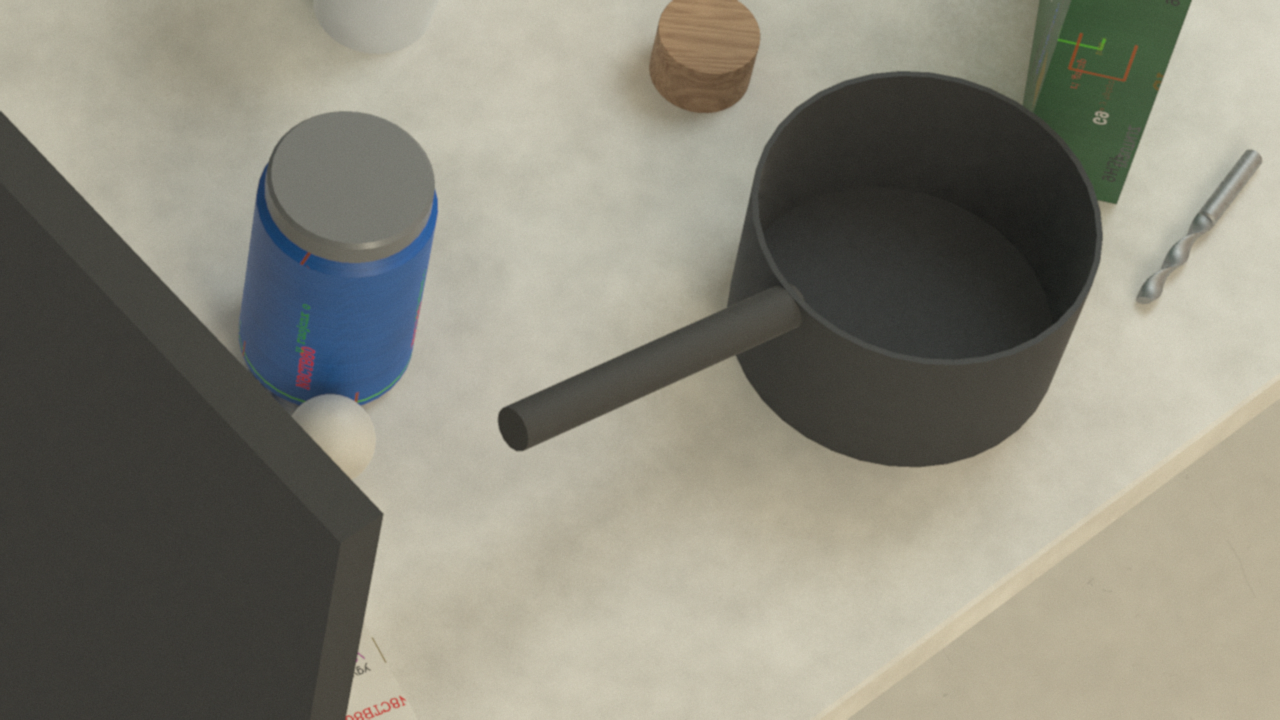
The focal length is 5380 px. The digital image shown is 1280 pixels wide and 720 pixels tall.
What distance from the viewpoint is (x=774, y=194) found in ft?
8.635

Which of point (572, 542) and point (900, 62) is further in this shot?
point (900, 62)

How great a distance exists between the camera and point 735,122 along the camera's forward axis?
2695 mm

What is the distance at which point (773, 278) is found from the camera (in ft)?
8.316

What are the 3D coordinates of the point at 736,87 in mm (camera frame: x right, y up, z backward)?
(48, 136, -2686)

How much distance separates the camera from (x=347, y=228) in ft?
8.065

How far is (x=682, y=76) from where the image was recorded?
8.775ft

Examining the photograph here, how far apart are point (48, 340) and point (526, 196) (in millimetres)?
673

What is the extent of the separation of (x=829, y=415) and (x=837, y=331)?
6.8 cm

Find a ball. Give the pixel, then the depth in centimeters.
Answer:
(339, 430), 251.5 centimeters

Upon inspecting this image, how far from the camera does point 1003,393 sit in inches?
100.73

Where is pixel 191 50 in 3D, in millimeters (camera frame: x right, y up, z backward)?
(-223, 154, -2674)

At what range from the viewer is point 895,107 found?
8.617ft

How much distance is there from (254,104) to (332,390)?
186mm

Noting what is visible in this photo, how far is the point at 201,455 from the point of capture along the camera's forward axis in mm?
1952

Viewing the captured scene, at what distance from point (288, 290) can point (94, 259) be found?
0.543 meters

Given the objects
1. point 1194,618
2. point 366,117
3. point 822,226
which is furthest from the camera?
point 1194,618

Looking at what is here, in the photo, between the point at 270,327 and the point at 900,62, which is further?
the point at 900,62
